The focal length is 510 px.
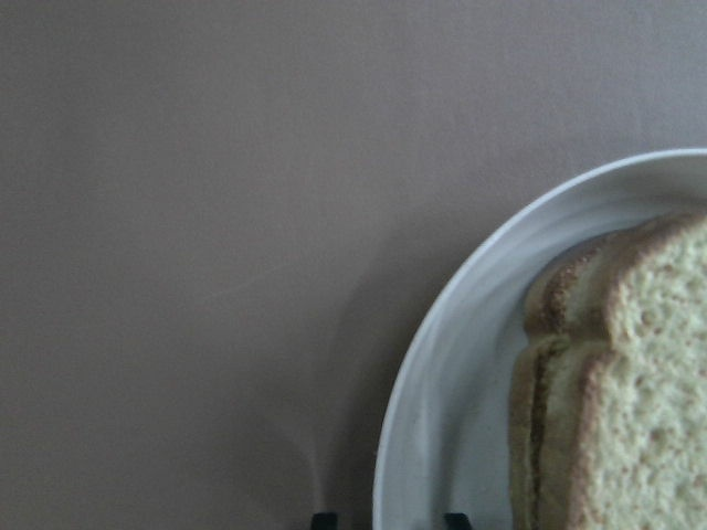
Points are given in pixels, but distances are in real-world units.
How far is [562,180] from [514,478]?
3.83 inches

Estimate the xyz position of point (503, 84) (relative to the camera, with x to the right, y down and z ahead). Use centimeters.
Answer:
(4.9, -6.1, 17.1)

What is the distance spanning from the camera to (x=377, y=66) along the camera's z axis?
0.543 feet

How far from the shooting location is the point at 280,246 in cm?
16.2

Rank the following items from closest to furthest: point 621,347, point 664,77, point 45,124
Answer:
point 621,347 → point 45,124 → point 664,77

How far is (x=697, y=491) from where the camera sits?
0.121 meters

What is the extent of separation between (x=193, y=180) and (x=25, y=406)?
84 millimetres

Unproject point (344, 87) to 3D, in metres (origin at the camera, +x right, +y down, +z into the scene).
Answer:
(-0.003, -0.058, 0.164)

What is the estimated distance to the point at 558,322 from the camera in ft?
0.489

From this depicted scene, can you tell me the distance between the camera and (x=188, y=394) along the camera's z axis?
158mm

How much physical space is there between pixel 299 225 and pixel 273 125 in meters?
0.033

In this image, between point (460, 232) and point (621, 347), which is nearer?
point (621, 347)

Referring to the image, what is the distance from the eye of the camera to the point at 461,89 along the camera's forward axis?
0.554 ft

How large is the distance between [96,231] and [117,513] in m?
0.086

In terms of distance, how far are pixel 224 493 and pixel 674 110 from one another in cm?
19.7

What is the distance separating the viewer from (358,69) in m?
0.165

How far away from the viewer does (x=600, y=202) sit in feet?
0.554

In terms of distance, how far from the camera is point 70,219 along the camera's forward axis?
154mm

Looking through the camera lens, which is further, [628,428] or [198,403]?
[198,403]

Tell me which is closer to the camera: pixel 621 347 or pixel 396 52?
pixel 621 347

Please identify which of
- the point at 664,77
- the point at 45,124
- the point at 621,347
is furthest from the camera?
the point at 664,77

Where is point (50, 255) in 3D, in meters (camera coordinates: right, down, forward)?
(-0.091, -0.004, 0.153)

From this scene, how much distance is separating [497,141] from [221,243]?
0.096 meters
